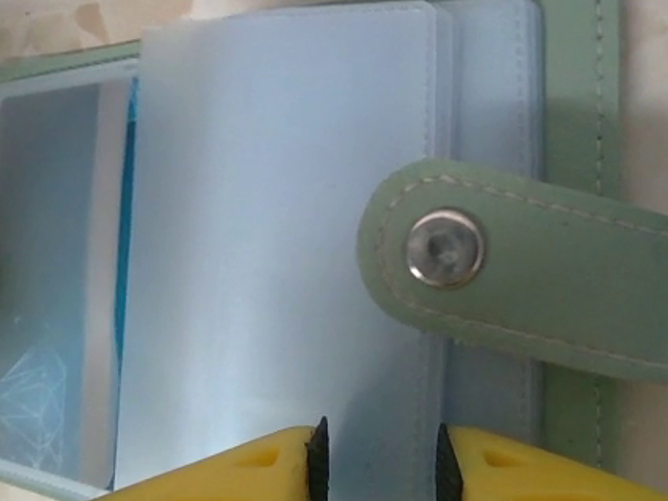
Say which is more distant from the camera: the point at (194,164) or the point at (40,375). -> point at (40,375)
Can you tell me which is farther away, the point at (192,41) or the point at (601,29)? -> point at (192,41)
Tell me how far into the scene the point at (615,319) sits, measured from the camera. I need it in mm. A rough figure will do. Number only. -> 76
